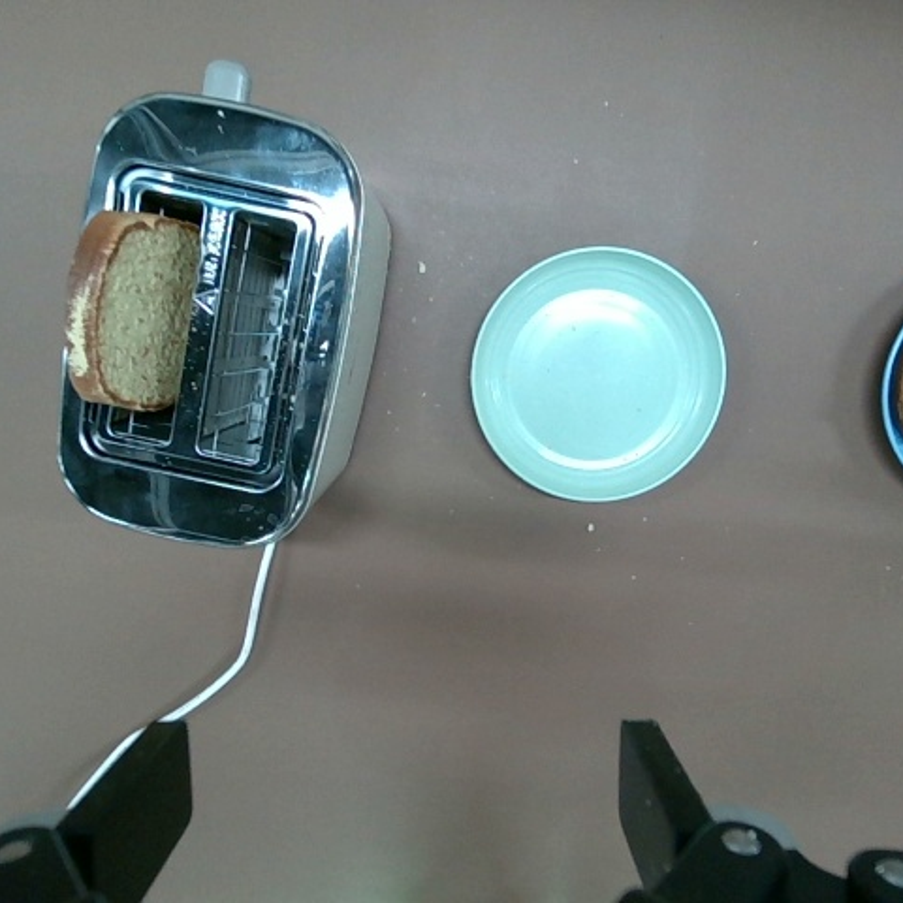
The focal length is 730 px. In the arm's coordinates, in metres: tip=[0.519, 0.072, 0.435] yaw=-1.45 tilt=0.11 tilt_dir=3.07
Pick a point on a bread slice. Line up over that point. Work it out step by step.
Bread slice: pixel (132, 281)
Spot straight below the gripper: (452, 430)
Offset right in the picture ~ -0.158 m
Offset up in the picture ~ 0.114 m
Picture right, in the arm's axes = (cos(yaw), sin(yaw)) = (cos(-1.45), sin(-1.45)) = (0.121, -0.993)
Picture up, in the arm's axes = (-sin(yaw), cos(yaw)) = (0.993, 0.121)
Move = offset right * picture right + offset up * picture up = -0.158 * (0.121, -0.993) + 0.114 * (0.993, 0.121) = (0.094, 0.171) m
Target = tip + move = (0.519, 0.072) + (0.094, 0.171) = (0.613, 0.243) m
Distance to move = sqrt(0.094**2 + 0.171**2) = 0.195 m
Lined up before moving (within 0.02 m)? 0.195 >= 0.02, so no
